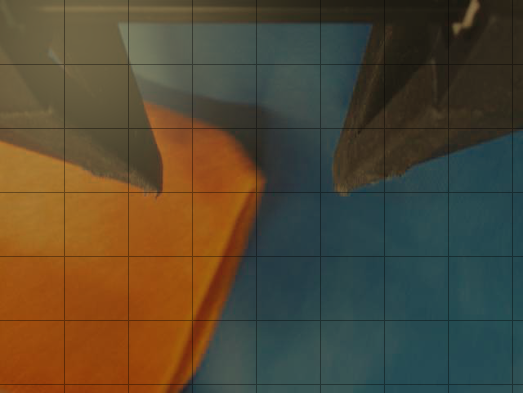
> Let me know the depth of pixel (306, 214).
199 mm
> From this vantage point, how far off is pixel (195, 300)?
209 mm
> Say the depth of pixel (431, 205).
200 mm
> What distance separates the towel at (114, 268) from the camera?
203 mm
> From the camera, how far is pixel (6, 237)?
195 mm
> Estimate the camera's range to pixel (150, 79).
176 mm
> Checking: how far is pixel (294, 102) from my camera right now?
181 mm
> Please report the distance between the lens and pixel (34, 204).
191 mm
